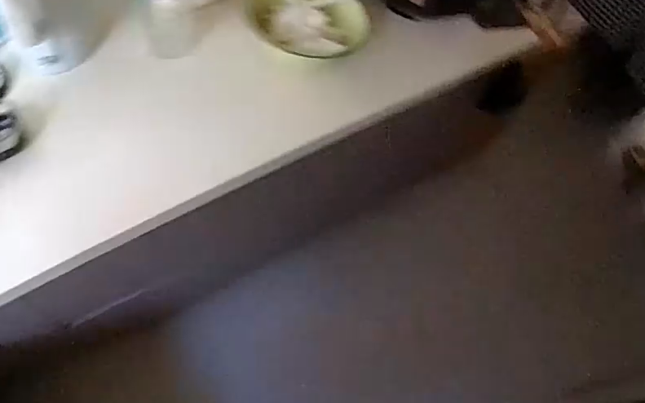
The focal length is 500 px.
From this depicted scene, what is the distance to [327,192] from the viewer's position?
1.428 meters

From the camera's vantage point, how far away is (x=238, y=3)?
30.43 inches

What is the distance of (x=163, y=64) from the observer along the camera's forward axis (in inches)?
30.70

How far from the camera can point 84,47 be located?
73.9 cm

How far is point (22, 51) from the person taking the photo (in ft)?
2.204
